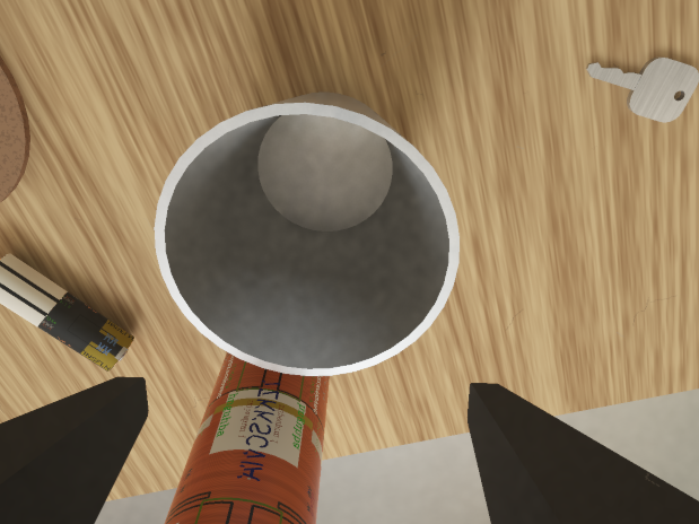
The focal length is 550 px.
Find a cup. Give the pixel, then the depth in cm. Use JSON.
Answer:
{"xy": [307, 236], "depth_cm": 24.5}

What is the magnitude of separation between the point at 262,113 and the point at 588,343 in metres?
0.214

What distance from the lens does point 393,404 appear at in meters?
0.303

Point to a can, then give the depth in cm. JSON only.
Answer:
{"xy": [254, 456], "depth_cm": 19.4}

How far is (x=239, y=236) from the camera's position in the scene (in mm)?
214

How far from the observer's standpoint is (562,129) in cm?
22.9

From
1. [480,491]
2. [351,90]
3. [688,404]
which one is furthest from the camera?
[480,491]

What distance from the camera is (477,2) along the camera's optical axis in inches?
8.19

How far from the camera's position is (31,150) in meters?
0.241

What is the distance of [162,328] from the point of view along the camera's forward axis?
283 millimetres

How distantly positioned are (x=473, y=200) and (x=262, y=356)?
0.119 meters

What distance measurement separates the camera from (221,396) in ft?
0.746

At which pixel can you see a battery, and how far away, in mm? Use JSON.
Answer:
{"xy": [58, 312], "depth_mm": 259}

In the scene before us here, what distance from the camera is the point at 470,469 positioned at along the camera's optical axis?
1271 mm

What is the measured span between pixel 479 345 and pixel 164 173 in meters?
0.174

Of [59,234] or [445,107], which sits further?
[59,234]

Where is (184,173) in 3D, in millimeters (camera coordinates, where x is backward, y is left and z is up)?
(-155, 47, 25)

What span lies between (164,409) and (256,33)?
8.19 inches

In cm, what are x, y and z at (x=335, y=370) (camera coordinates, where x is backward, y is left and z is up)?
(-18.6, 0.5, -3.7)

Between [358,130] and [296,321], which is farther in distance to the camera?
[358,130]

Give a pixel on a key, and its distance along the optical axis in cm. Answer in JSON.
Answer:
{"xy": [653, 86], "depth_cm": 21.8}
